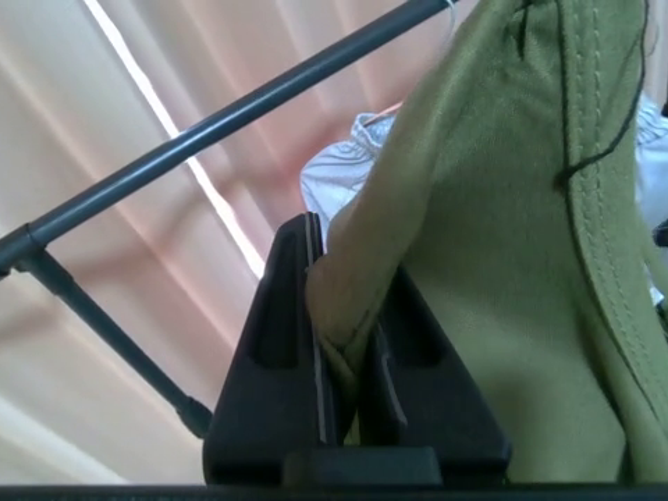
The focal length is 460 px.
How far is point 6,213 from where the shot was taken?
1.588ft

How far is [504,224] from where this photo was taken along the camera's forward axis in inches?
5.19

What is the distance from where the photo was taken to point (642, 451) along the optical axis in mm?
147

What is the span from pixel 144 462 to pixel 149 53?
684mm

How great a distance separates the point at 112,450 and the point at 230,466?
31.81 inches

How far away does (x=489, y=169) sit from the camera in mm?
125

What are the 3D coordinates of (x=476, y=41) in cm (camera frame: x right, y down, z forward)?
(2.9, -4.3, 9.7)

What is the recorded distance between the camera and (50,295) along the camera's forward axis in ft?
2.026

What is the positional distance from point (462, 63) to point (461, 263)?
0.201 feet

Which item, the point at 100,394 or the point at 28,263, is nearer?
the point at 28,263

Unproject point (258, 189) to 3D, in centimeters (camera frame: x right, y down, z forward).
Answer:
(-10.4, -8.3, 62.0)

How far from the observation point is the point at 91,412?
691mm

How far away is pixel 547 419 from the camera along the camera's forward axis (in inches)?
5.89

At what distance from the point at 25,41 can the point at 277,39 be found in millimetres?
275

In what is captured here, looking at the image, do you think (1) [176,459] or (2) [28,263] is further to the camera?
(1) [176,459]

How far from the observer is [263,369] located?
82 millimetres

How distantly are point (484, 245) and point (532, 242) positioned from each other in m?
0.012

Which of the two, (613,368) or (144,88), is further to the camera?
(144,88)

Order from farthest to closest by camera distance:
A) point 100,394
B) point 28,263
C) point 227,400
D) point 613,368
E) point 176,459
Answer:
point 176,459 → point 100,394 → point 28,263 → point 613,368 → point 227,400

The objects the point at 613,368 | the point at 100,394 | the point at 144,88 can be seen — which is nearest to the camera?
the point at 613,368

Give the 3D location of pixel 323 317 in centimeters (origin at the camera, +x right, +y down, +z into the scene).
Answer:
(-0.2, 1.3, 9.1)

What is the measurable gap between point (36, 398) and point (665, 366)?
0.723 meters

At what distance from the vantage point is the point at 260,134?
24.26 inches
